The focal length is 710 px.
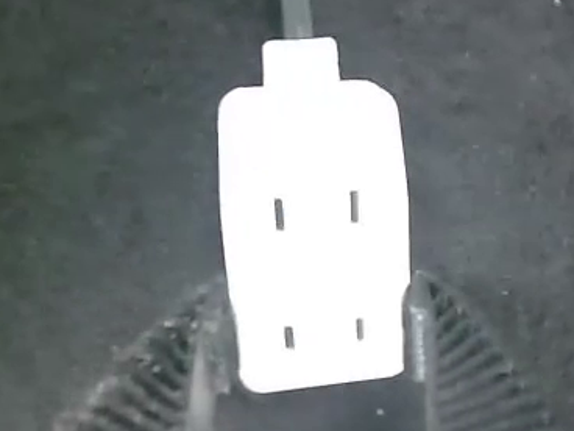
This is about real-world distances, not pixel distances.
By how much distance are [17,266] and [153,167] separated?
2.9 cm

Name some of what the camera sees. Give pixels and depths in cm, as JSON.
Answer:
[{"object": "outlet socket", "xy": [309, 197], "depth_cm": 11.8}]

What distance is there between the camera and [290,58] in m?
0.119

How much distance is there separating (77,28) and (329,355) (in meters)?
0.069

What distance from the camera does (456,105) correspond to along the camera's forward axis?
0.126 m

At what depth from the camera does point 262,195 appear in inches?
4.65

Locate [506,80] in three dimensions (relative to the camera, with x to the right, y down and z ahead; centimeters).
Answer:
(4.0, -2.4, 12.6)

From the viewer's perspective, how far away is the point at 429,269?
0.435 feet

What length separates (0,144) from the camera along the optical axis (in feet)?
0.401

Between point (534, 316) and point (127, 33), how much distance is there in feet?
0.300

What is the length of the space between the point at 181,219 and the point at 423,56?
0.052m

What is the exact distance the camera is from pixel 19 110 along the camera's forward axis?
0.121m

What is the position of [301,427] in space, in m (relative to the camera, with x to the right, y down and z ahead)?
(0.003, 0.041, 0.138)

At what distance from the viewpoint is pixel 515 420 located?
0.301ft

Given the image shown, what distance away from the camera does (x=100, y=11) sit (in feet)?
0.389
